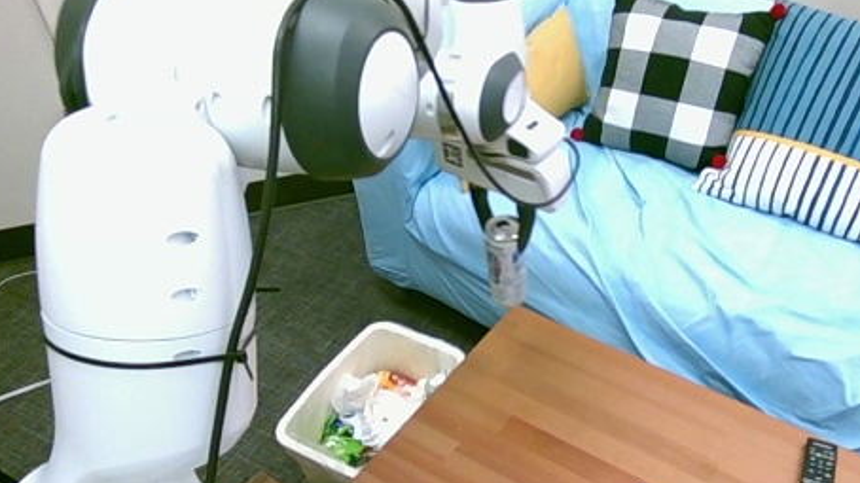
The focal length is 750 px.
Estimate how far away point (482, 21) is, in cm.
79.5
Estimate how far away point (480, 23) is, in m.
0.795
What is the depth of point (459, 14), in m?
0.818
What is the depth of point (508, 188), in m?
0.979
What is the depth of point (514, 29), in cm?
81.1
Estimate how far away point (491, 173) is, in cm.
98.2
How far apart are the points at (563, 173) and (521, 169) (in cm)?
5.6
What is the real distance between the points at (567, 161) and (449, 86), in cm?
20.1
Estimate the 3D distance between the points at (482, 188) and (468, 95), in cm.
25.4
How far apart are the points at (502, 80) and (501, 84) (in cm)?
0.5
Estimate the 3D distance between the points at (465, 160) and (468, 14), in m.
0.223
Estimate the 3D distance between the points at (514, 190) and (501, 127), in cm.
18.1
